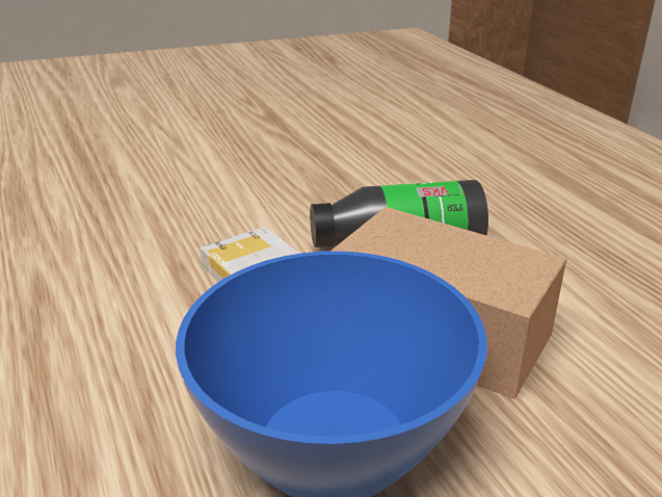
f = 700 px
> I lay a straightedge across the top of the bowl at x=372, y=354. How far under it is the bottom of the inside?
Approx. 67mm.
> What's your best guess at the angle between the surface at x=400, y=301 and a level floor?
Approx. 72 deg.
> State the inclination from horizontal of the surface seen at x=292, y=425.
Approx. 0 deg.
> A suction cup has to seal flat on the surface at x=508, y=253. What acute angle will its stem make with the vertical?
Approx. 0 deg.
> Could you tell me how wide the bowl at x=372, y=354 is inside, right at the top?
Approx. 127mm.
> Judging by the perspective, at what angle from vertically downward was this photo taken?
Approx. 59 deg.
